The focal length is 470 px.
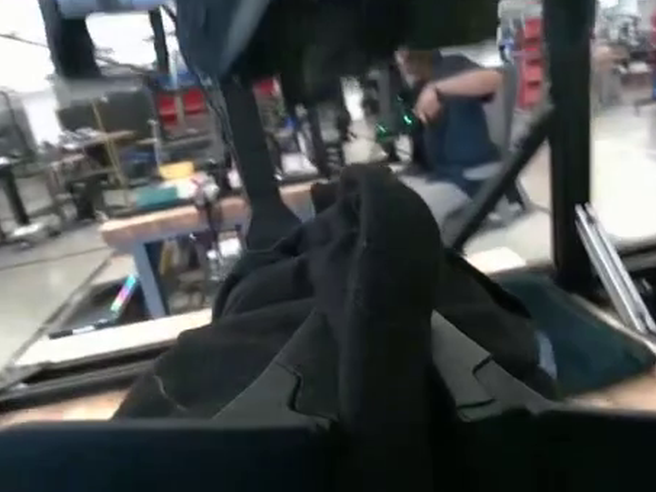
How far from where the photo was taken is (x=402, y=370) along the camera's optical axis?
73 mm

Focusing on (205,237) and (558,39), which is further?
(205,237)

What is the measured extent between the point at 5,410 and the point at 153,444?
662 mm

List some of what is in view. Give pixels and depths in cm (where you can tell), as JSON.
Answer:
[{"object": "black garment", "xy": [360, 292]}, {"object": "table", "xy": [232, 214], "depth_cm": 160.5}]

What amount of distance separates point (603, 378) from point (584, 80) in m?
0.316

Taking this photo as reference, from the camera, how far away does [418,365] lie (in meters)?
0.074

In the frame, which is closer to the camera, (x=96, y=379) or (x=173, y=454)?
(x=173, y=454)

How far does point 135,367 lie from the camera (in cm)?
58.1

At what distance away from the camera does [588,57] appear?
510 millimetres

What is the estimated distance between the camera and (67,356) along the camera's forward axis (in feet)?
2.102

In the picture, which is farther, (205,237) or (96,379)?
(205,237)

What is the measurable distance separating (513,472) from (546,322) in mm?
513

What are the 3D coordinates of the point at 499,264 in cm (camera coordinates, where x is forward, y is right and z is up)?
(66.7, 24.3, -2.7)

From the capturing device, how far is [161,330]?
0.687 metres

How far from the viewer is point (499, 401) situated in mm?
63

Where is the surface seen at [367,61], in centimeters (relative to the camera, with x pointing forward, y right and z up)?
(17.3, 1.5, 6.8)

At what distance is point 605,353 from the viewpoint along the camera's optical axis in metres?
0.448

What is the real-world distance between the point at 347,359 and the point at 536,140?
55.6cm
